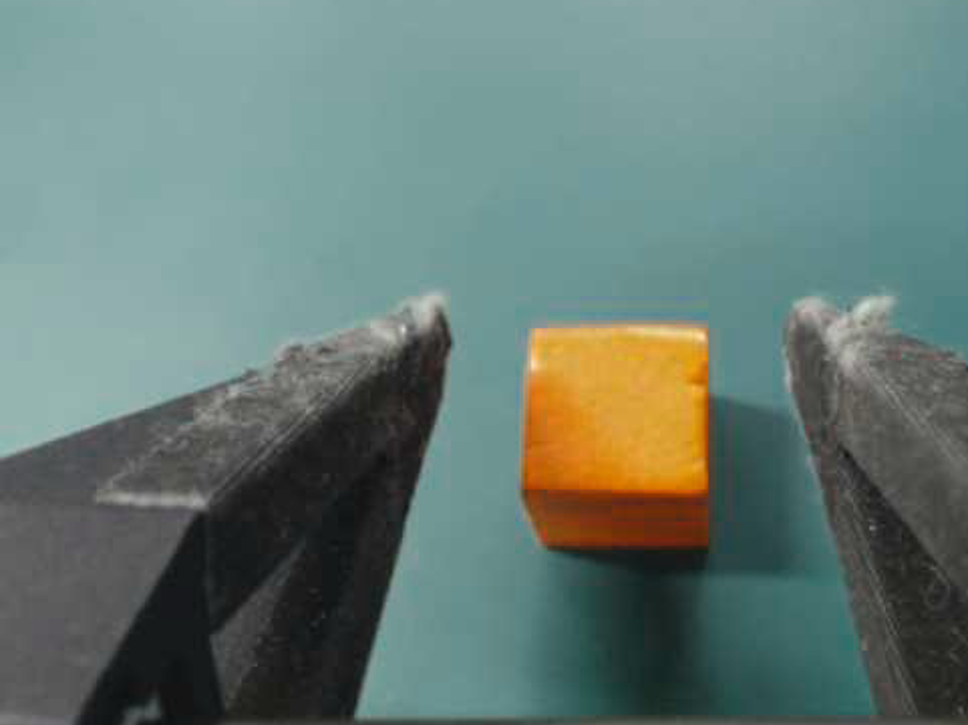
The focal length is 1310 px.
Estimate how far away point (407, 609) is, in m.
0.182
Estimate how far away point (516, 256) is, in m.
0.207
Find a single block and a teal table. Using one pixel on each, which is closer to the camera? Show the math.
Single block: at (614, 436), depth ≈ 15.9 cm
Teal table: at (644, 25), depth ≈ 22.7 cm
Comparison: 15.9 < 22.7
Answer: single block
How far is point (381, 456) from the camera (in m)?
0.132
